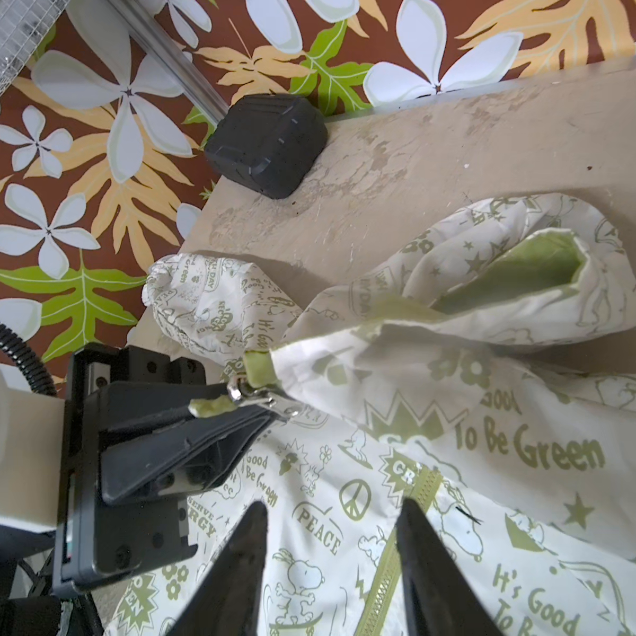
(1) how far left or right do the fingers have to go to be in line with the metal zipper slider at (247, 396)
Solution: 3.2 centimetres left
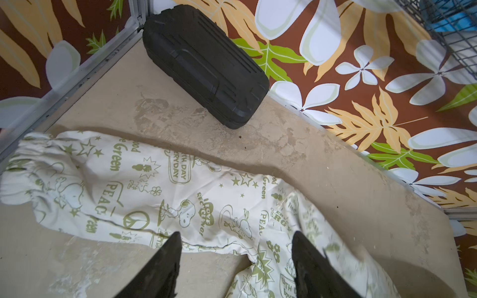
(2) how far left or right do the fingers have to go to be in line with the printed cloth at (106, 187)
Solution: 17.6 centimetres left
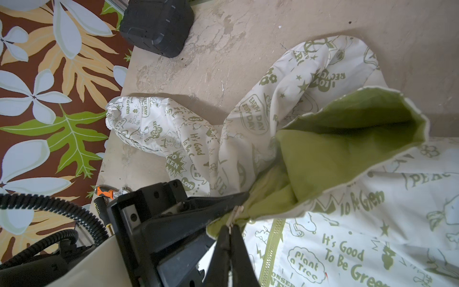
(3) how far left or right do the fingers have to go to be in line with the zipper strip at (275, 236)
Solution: 7.1 centimetres right
